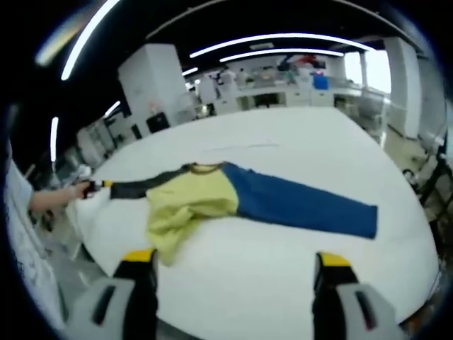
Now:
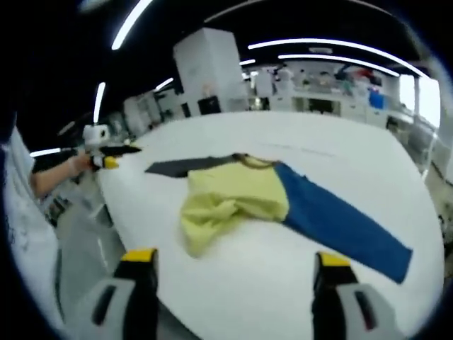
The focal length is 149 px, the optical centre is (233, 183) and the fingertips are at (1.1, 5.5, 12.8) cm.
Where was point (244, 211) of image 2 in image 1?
[199, 214]
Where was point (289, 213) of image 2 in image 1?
[239, 206]
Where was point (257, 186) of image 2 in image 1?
[207, 189]
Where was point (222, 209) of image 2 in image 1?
[179, 216]
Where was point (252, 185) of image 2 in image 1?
[203, 190]
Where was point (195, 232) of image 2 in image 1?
[162, 243]
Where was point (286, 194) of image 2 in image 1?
[235, 190]
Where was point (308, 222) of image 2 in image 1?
[261, 209]
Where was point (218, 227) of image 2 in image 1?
[179, 233]
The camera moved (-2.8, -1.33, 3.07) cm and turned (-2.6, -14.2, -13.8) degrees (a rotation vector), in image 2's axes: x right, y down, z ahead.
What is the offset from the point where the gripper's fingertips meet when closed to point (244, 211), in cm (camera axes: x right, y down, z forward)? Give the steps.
Same point in image 1: (199, 214)
Lens distortion: too large to triangulate
Depth: about 30.0 cm
Right of the camera: about 2.4 cm
Down from the camera: about 5.8 cm
From the fingertips = (right, down, depth) - fingertips = (2.4, 5.8, 30.0) - (1.1, 5.5, 12.8) = (1.3, 0.3, 17.2) cm
Would closing now pinch that exact spot? no
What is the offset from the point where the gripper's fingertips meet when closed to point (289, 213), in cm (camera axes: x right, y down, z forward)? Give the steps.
Same point in image 1: (239, 206)
Lens distortion: too large to triangulate
Depth: about 26.9 cm
Right of the camera: about 10.8 cm
Down from the camera: about 5.9 cm
From the fingertips = (right, down, depth) - fingertips = (10.8, 5.9, 26.9) - (1.1, 5.5, 12.8) = (9.7, 0.4, 14.1) cm
Would closing now pinch that exact spot? no
